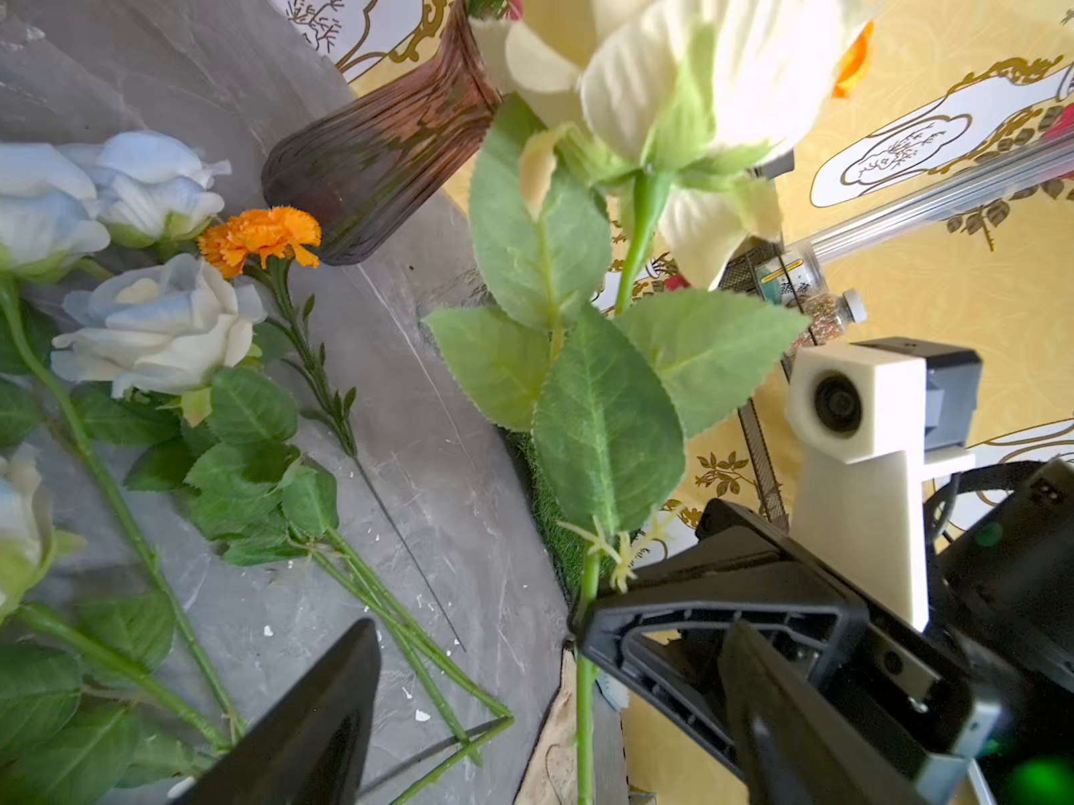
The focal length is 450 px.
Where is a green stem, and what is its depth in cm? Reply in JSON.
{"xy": [37, 616], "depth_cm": 17.8}
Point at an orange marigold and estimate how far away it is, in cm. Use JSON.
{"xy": [270, 233], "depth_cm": 29.6}
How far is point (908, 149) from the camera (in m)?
0.681
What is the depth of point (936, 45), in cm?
55.7
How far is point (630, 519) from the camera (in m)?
0.122
